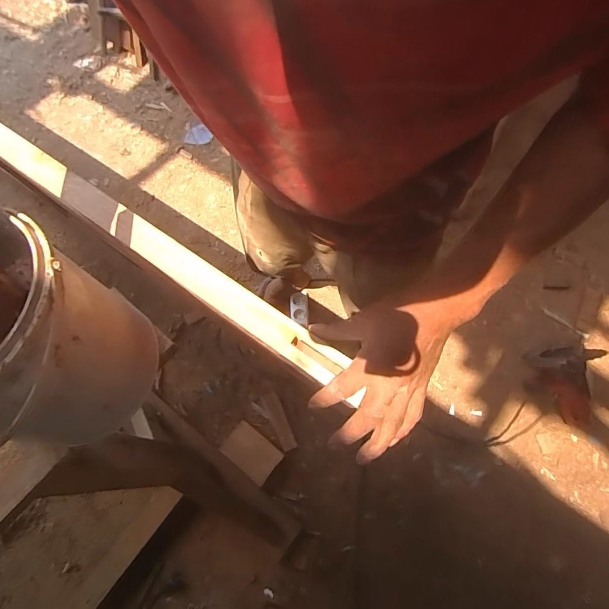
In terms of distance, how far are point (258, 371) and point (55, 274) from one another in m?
0.945

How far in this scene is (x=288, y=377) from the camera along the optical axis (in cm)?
118.6

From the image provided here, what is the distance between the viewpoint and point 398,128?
259 millimetres

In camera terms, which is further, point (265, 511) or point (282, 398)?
point (282, 398)

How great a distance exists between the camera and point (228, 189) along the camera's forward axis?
147.3 cm

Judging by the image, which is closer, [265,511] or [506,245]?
[506,245]

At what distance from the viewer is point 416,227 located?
462 millimetres

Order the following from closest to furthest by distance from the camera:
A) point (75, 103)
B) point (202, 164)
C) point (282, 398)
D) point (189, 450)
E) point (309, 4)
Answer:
point (309, 4) < point (189, 450) < point (282, 398) < point (202, 164) < point (75, 103)

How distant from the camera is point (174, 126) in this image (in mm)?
1596

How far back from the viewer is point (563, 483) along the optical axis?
1.073 m

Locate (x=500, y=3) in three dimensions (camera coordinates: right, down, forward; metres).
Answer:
(0.093, -0.143, 0.174)

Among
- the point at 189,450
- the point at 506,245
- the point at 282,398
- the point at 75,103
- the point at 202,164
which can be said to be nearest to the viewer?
the point at 506,245

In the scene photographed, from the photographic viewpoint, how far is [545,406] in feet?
3.594

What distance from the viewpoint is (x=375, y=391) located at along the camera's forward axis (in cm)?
33.5

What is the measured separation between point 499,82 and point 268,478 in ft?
3.457

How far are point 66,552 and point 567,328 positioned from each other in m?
1.663

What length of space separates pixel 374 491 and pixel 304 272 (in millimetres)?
727

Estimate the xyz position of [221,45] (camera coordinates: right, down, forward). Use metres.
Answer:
(-0.053, -0.164, 0.232)

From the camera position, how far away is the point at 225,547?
954mm

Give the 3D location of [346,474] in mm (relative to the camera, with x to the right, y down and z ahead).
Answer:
(121, 492, 1058)

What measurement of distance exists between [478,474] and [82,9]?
9.211 ft

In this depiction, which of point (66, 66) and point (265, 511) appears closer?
point (265, 511)

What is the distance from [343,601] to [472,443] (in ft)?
1.852
